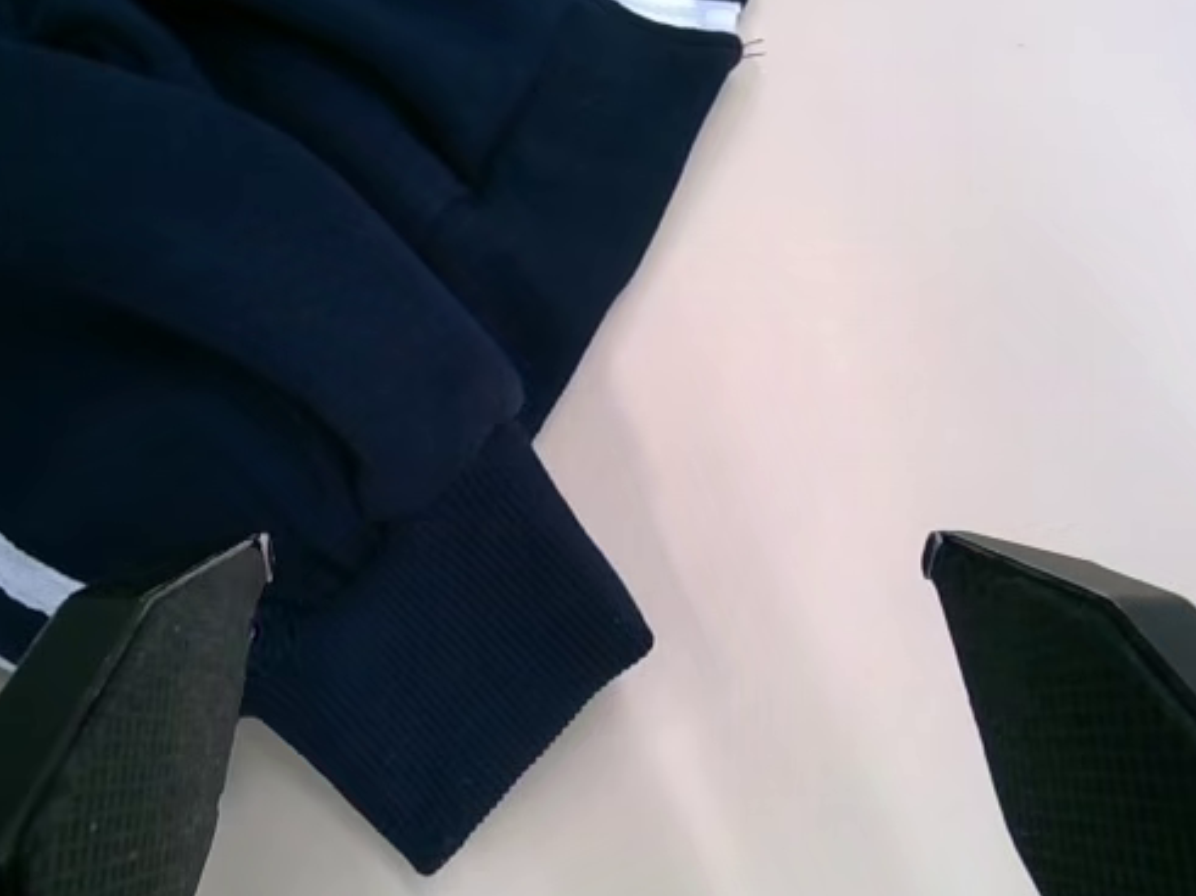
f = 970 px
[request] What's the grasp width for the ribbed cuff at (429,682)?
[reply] About 3.9cm across.
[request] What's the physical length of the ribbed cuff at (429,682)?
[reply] 5.4cm, roughly.
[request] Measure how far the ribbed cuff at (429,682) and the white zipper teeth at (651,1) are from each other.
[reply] My estimate is 16.8cm.
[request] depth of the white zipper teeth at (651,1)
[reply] About 22.3cm.
